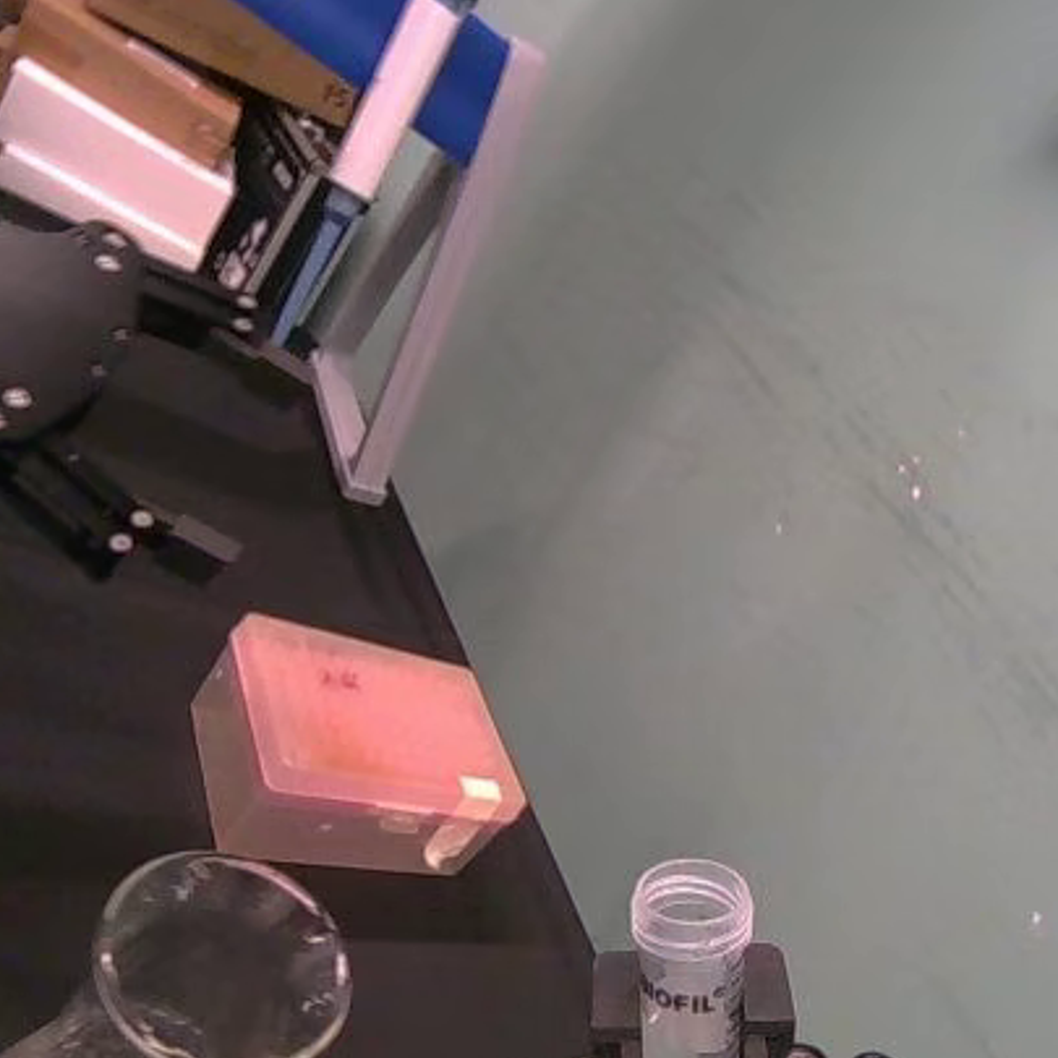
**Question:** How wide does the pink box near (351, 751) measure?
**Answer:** approximately 9.3 cm

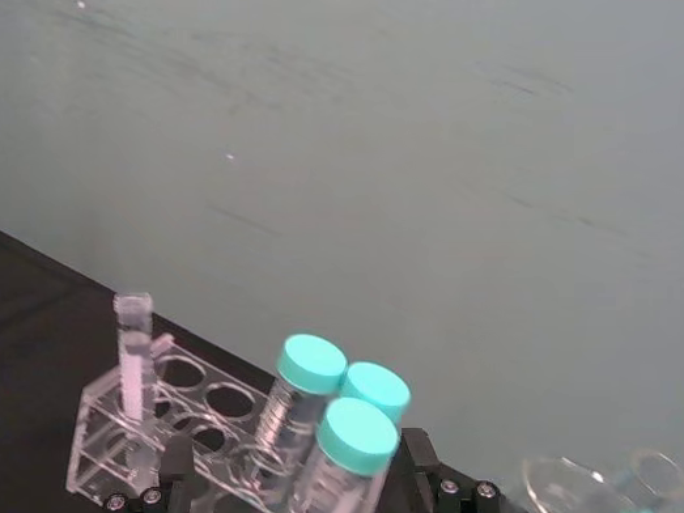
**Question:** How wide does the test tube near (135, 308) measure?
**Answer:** approximately 1.6 cm

